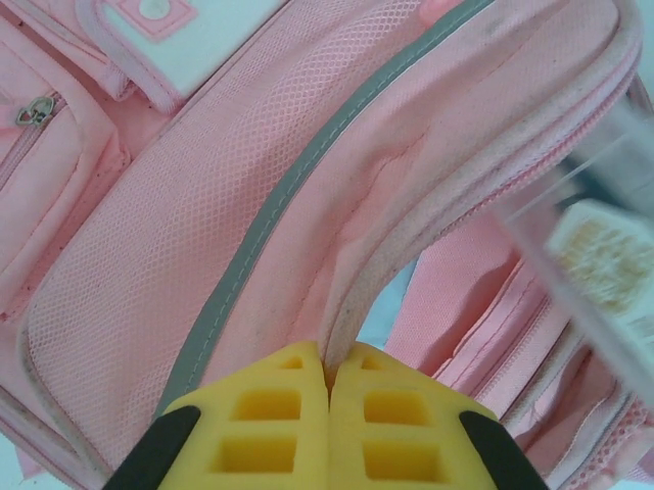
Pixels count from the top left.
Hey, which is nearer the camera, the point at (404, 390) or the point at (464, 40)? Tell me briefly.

The point at (404, 390).

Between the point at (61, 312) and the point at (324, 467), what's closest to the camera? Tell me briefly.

The point at (324, 467) is closer.

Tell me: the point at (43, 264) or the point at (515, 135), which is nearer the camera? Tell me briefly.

That would be the point at (515, 135).

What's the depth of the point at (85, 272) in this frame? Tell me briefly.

That's 14.9 centimeters.

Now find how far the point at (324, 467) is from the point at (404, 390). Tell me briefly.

That's roughly 2.4 centimeters.

